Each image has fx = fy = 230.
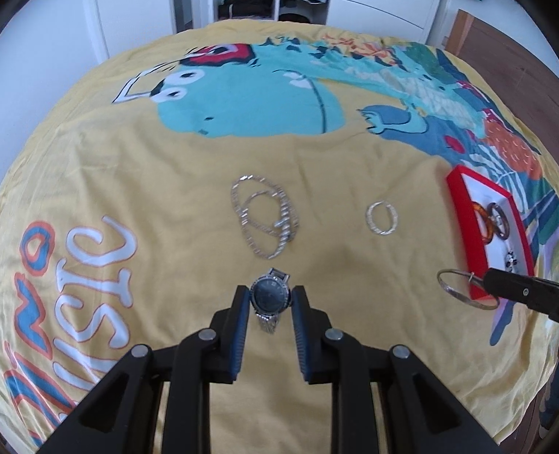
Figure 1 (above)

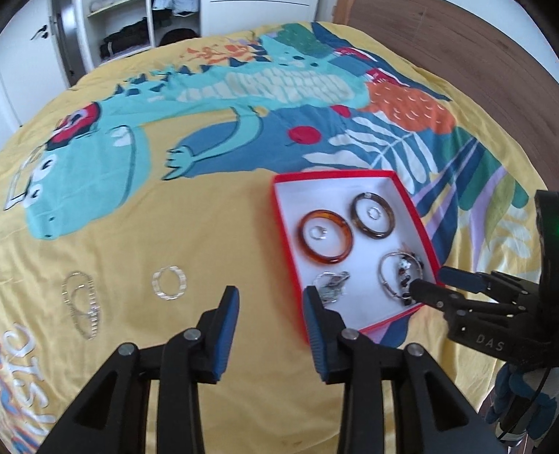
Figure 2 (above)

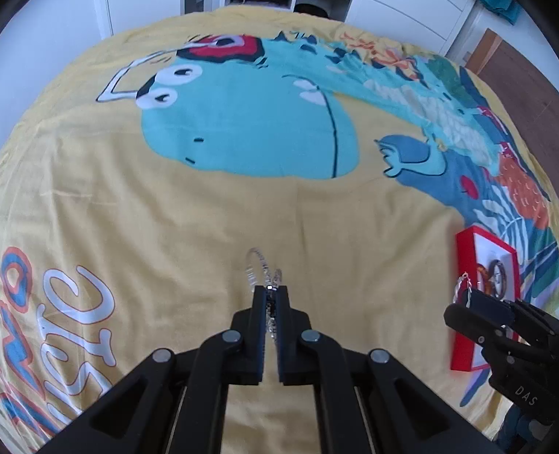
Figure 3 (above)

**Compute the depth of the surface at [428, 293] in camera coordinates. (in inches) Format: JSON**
{"estimate_in": 8.8}

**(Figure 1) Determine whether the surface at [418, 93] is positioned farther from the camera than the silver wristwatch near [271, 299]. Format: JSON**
{"estimate": true}

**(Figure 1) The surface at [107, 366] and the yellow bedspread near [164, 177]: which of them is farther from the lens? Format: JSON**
{"estimate": "yellow bedspread near [164, 177]"}

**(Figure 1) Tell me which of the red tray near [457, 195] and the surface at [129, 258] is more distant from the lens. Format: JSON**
{"estimate": "red tray near [457, 195]"}

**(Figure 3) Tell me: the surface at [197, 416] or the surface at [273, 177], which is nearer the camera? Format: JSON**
{"estimate": "surface at [197, 416]"}

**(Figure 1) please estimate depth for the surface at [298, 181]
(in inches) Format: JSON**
{"estimate_in": 9.8}

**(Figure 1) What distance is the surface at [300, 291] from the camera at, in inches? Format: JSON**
{"estimate_in": 4.4}

